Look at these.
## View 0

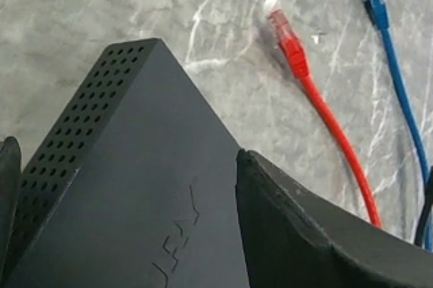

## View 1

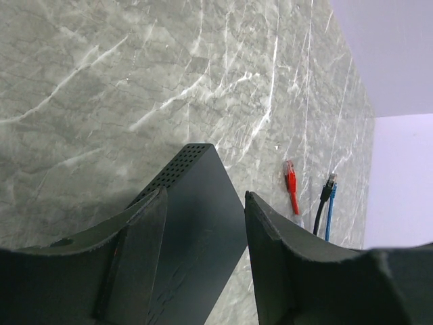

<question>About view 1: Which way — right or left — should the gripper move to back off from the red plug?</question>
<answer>left</answer>
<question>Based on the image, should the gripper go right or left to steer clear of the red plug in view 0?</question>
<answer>left</answer>
